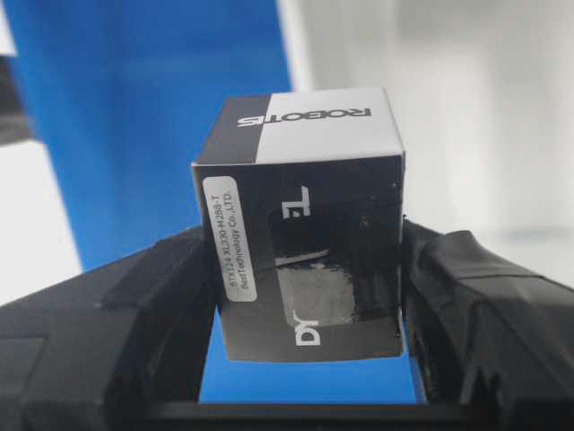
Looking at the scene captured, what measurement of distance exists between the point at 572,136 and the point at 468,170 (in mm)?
51

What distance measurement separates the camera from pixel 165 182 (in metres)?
0.35

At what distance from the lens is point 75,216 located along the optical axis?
0.38m

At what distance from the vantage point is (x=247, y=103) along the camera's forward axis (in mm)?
161

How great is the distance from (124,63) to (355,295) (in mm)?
242

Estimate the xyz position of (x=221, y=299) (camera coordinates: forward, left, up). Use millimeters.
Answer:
(149, 16, -19)

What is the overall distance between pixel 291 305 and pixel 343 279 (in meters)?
0.01

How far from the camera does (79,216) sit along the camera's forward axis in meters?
0.38

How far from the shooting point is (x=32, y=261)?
1.02 m

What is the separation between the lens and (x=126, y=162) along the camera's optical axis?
354mm

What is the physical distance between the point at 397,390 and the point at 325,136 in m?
0.26

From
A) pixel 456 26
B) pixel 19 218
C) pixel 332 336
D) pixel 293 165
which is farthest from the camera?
pixel 19 218

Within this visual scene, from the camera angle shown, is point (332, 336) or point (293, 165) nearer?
point (293, 165)

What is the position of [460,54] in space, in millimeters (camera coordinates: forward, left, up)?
(285, -87, 83)

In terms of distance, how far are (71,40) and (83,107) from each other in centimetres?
3.8

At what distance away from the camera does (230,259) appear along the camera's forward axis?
0.467 ft

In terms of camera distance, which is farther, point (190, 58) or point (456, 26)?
point (190, 58)

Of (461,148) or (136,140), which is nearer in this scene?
(461,148)

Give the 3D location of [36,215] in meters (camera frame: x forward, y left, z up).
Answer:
(0.995, 0.422, 0.015)

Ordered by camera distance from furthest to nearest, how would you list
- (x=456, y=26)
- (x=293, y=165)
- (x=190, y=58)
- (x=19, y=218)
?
(x=19, y=218)
(x=190, y=58)
(x=456, y=26)
(x=293, y=165)

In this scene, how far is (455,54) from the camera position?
286 mm

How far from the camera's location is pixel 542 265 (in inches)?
12.03

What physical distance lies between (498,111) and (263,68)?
0.403ft
